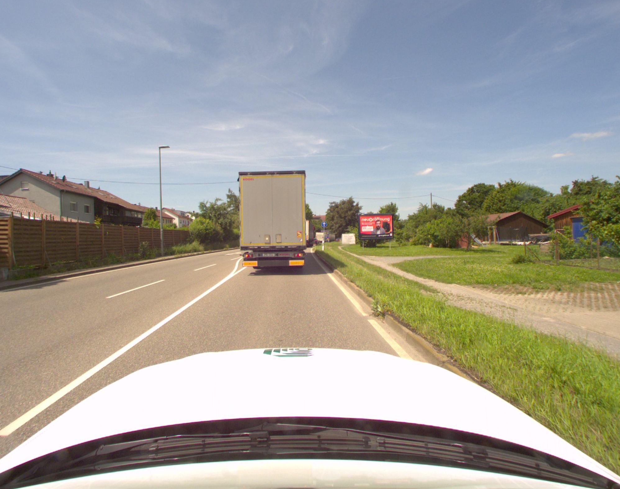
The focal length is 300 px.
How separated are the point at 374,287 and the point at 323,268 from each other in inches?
257

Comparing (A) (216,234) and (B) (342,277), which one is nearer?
(B) (342,277)

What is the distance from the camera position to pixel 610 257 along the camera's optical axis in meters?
18.3

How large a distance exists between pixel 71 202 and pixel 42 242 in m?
32.6

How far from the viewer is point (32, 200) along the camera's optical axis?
1318 inches

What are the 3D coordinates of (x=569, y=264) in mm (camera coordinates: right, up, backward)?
(12714, -931, -16194)

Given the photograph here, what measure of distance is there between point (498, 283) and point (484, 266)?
182 inches

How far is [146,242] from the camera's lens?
18.7 meters

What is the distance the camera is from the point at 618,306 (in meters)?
8.34

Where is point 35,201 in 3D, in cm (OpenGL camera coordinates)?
(-3342, 515, -3349)

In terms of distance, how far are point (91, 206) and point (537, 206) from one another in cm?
7037

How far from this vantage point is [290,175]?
1134 centimetres

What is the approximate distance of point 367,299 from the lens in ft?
22.4

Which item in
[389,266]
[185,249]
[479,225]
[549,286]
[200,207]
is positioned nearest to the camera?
[549,286]

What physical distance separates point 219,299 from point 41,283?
726cm

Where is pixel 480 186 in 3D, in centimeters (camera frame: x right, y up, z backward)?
(3767, 1298, -7086)

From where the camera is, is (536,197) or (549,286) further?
(536,197)

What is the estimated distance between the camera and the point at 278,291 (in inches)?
320

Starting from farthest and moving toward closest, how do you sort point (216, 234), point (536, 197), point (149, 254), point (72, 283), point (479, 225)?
point (536, 197) → point (216, 234) → point (479, 225) → point (149, 254) → point (72, 283)

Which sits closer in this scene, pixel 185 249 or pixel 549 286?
pixel 549 286

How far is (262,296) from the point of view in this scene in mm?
7560

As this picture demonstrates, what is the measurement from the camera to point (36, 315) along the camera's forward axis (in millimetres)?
5603

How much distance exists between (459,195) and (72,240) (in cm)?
7541
